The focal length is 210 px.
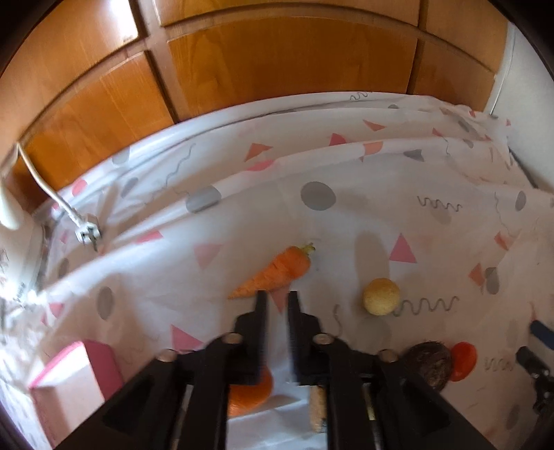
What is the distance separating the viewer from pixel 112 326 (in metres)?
0.132

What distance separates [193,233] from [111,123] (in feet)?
0.681

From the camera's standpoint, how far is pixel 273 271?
143 millimetres

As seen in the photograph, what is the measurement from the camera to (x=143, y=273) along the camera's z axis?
0.152 m

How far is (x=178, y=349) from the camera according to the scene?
0.414 feet

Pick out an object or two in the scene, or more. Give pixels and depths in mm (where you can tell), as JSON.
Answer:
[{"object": "carrot", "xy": [274, 271], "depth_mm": 143}, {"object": "yellow ball-shaped fruit", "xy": [380, 297], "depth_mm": 122}, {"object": "pink-rimmed box", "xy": [74, 377]}, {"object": "orange", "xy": [250, 392], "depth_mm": 88}, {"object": "red tomato", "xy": [462, 359]}]

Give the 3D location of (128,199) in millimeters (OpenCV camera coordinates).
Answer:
(-169, -47, 201)

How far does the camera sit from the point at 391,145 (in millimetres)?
179

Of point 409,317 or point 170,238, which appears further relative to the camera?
point 170,238

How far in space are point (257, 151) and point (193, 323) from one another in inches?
6.97

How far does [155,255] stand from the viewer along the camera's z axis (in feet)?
0.509

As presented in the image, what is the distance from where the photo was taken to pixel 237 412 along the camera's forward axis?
8.7cm

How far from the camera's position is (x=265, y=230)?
16.6cm

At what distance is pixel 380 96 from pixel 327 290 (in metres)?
0.308

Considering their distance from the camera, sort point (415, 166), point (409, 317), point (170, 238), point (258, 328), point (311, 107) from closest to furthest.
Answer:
point (258, 328) < point (409, 317) < point (170, 238) < point (415, 166) < point (311, 107)

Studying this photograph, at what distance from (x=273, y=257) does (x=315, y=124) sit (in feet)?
0.561

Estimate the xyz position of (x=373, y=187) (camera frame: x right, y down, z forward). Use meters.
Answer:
(0.092, -0.050, 0.180)

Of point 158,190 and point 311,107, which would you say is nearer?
point 158,190
